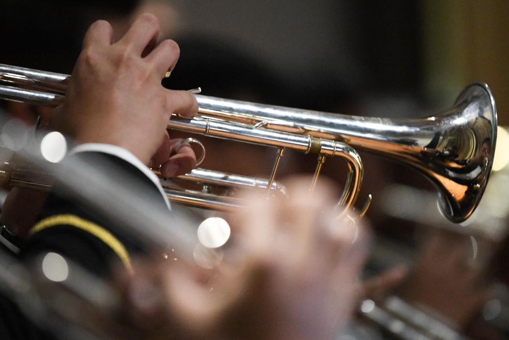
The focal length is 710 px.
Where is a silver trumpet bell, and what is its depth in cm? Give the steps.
Position in the image: (397, 141)
Opposite edges: (171, 121), (491, 156)
Apparent span = sqrt((491 - 171)^2 + (156 - 121)^2) = 322 px
Physical span ≈ 27.5 cm
Depth = focal length * physical span / apparent span = 710 * 27.5 / 322 = 60.6 cm
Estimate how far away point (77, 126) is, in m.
0.45
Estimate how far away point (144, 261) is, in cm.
34.5
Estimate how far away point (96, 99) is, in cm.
45.9
